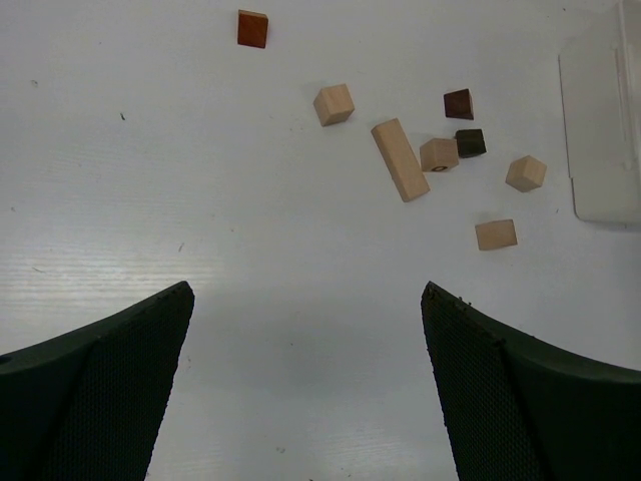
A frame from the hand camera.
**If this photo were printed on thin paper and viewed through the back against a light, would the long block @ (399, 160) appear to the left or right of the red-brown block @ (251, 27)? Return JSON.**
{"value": "left"}

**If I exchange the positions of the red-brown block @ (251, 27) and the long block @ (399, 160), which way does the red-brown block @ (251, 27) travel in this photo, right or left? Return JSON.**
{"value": "right"}

